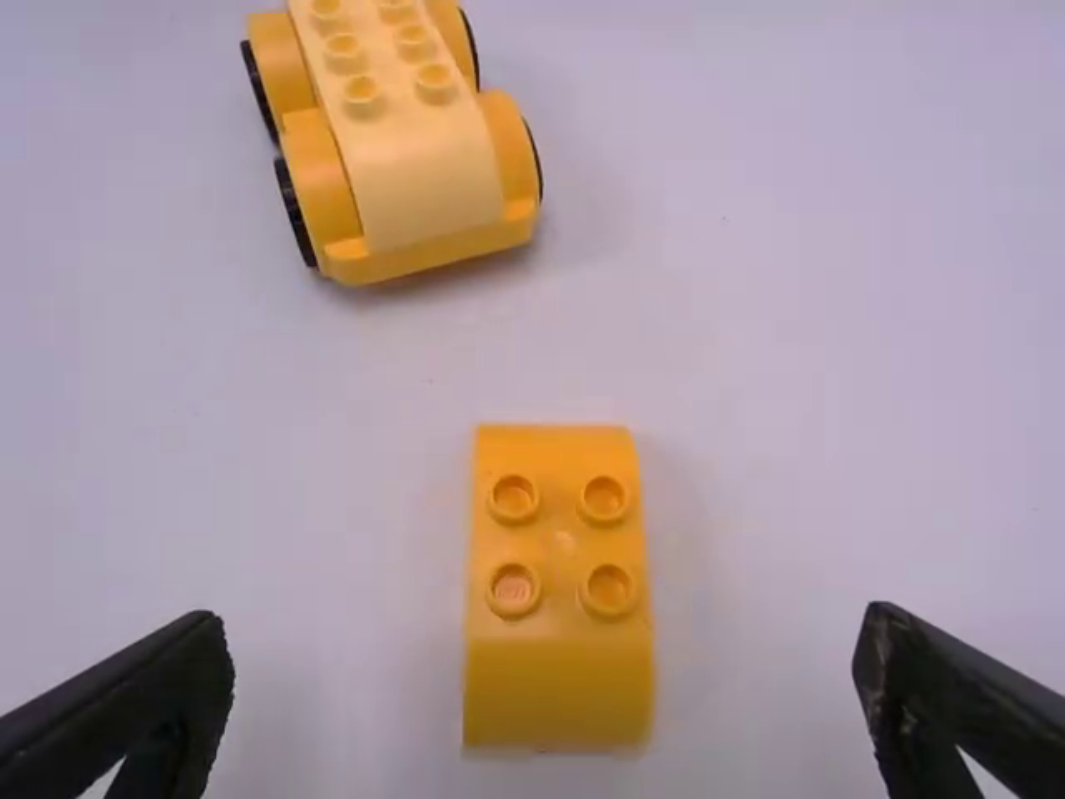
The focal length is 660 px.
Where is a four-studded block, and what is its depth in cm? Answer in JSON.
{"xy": [561, 586], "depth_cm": 10.9}
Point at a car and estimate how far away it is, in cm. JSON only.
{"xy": [401, 135], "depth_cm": 13.9}
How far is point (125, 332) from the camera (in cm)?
15.6
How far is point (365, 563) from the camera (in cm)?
13.2
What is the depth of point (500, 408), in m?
0.151
